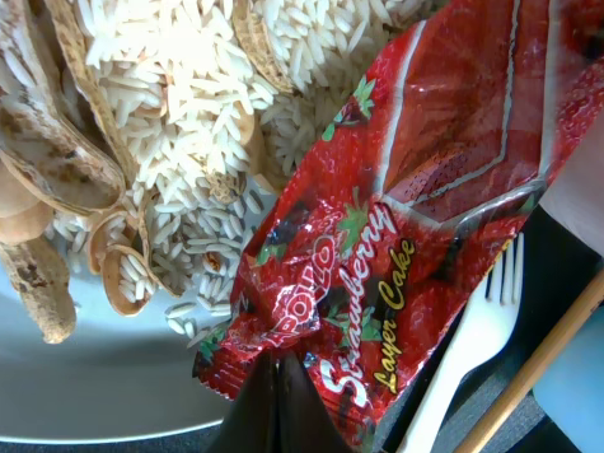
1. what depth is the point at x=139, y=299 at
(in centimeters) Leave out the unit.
10.1
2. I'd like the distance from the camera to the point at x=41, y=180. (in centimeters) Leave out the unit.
6.8
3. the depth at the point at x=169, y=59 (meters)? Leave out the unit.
0.073
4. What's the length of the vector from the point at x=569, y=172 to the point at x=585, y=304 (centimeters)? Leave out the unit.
8.7
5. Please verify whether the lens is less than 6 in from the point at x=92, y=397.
Yes.
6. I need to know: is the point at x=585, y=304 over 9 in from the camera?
No.
